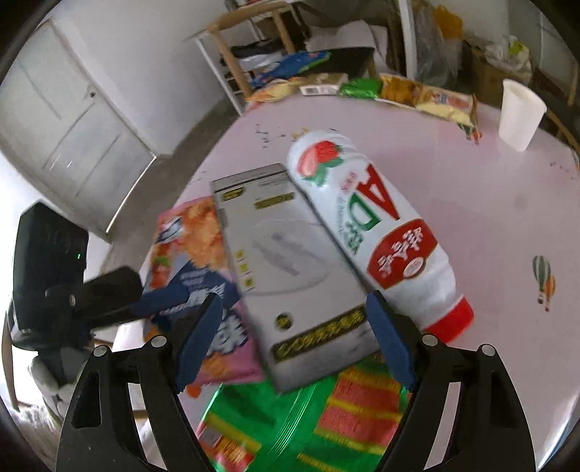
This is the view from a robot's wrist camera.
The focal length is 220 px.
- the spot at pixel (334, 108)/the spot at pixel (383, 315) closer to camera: spot at pixel (383, 315)
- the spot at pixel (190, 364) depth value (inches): 2.8
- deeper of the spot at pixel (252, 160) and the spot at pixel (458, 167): spot at pixel (252, 160)
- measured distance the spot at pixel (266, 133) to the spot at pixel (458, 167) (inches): 9.1
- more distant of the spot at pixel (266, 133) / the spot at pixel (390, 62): spot at pixel (390, 62)
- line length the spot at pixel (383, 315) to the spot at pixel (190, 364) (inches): 3.3
